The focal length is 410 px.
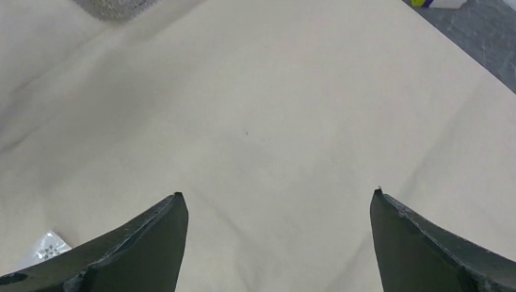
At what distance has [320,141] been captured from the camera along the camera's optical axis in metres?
0.363

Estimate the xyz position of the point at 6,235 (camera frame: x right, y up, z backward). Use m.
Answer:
(-0.182, -0.065, -0.303)

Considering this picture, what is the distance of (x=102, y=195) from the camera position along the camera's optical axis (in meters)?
0.322

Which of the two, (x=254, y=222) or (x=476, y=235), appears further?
(x=476, y=235)

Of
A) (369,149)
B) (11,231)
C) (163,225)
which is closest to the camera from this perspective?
(163,225)

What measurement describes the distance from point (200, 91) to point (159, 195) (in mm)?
99

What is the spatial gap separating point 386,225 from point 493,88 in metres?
0.363

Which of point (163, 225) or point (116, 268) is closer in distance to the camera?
point (116, 268)

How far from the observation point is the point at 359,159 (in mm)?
362

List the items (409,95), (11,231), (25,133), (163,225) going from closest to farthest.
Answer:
(163,225)
(11,231)
(25,133)
(409,95)

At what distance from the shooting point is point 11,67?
0.350m

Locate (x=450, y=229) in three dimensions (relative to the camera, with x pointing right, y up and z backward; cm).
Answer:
(17.1, -7.4, -35.0)

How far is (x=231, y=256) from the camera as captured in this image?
1.042 feet

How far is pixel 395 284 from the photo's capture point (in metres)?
0.117

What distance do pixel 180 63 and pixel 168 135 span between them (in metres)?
0.070

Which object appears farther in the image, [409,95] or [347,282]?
[409,95]

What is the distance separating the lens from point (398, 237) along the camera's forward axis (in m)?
0.114

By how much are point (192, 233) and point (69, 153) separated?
11.7 centimetres

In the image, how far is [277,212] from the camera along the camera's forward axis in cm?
33.5

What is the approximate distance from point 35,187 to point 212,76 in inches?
6.59

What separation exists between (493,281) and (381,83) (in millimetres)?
347

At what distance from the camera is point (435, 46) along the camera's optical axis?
16.56 inches

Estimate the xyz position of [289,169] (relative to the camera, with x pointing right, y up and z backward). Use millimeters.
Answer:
(28, -21, -350)
